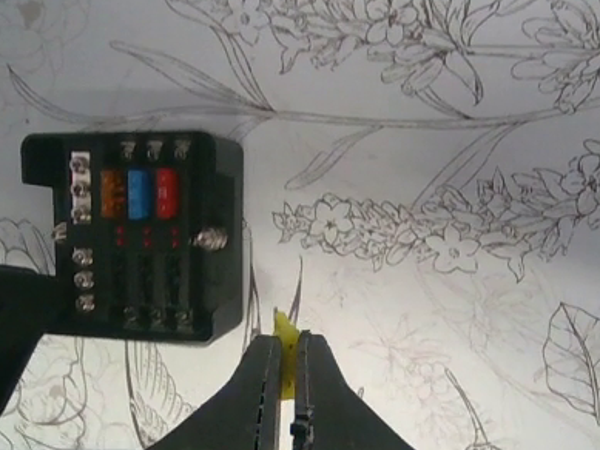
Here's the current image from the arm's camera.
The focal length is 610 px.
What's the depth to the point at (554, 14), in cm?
I'd estimate 23 centimetres.

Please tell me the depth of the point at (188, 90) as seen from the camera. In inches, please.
11 inches.

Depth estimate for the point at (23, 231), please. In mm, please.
About 296 millimetres.

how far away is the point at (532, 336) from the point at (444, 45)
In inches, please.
5 inches

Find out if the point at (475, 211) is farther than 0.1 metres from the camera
yes

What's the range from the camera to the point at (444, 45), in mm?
244 millimetres, roughly.

